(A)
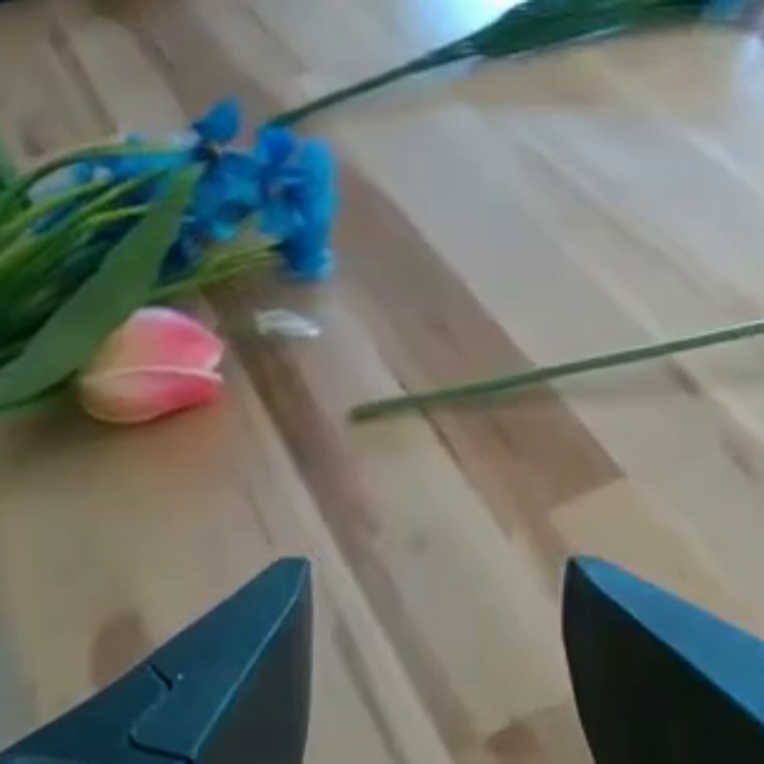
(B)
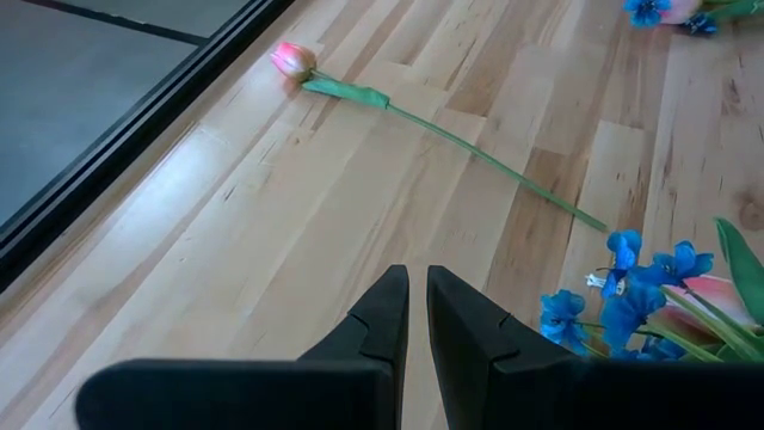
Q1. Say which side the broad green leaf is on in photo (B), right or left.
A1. Right

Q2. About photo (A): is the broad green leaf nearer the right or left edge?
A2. Left

